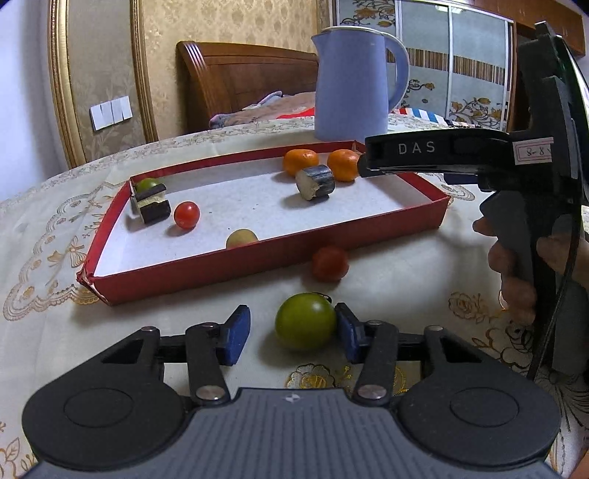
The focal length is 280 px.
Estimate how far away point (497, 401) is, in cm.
4.5
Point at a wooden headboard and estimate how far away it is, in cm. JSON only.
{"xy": [230, 77], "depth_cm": 122.9}
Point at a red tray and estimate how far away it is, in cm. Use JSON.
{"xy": [133, 261], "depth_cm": 22.1}
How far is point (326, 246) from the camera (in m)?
0.210
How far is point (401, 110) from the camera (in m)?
2.071
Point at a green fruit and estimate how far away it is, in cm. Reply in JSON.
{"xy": [305, 323], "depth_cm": 13.0}
